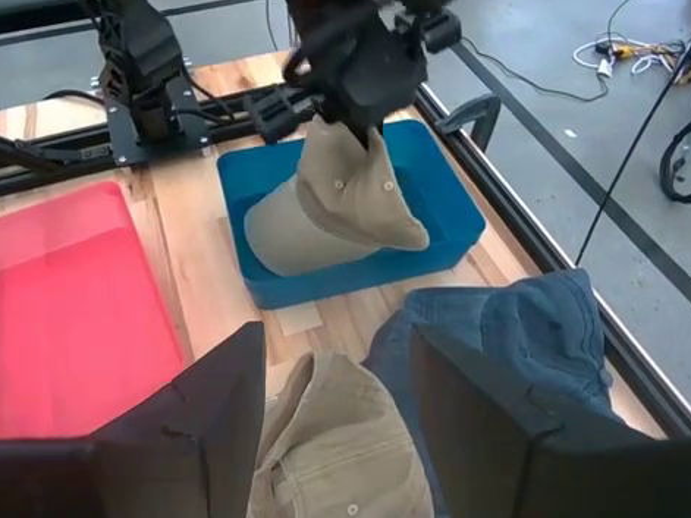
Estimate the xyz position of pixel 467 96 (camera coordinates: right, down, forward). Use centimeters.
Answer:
(51.9, -70.3, 211.2)

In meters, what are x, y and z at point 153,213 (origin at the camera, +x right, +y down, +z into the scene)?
(-0.237, -0.056, 0.564)

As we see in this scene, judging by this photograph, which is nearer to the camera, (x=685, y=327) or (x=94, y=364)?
(x=94, y=364)

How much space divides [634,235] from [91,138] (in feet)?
5.616

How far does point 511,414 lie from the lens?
0.224 ft

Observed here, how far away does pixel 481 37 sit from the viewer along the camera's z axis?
7.852 feet

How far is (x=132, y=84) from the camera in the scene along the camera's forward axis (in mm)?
513

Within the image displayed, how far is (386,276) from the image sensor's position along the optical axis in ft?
1.674

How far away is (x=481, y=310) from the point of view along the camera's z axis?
46.5 cm

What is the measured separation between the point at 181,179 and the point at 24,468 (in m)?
0.610

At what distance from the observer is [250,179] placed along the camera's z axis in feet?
1.867

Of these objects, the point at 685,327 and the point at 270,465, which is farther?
the point at 685,327

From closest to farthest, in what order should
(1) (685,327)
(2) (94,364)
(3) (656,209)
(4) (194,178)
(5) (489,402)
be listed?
1. (5) (489,402)
2. (2) (94,364)
3. (4) (194,178)
4. (1) (685,327)
5. (3) (656,209)

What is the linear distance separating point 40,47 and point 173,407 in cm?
266.6

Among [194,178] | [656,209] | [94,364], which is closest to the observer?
[94,364]

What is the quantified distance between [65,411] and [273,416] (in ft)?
0.701

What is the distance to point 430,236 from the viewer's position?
0.572 metres

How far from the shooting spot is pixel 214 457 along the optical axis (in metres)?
0.060

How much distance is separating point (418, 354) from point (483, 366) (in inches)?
0.81

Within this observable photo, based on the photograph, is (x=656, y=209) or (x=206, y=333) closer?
(x=206, y=333)

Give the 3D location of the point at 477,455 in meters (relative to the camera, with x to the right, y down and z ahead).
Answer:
(0.021, 0.031, 0.078)

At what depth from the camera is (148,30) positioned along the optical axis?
1.591ft

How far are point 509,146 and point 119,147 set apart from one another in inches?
65.40
